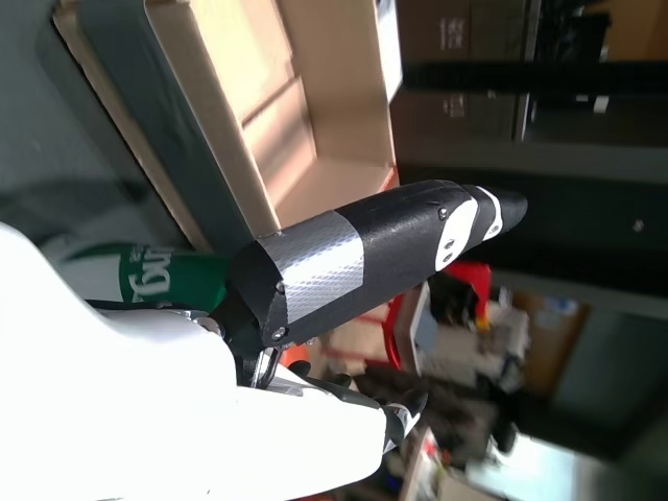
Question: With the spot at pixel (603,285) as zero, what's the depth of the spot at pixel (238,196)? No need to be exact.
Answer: approx. -2851 millimeters

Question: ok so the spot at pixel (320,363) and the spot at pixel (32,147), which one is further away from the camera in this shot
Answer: the spot at pixel (320,363)

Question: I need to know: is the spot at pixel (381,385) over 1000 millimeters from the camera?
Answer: yes

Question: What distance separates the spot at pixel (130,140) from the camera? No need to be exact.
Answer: approx. 244 millimeters

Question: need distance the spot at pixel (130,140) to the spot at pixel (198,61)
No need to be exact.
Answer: approx. 92 millimeters

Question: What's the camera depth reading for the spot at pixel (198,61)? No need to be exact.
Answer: approx. 179 millimeters

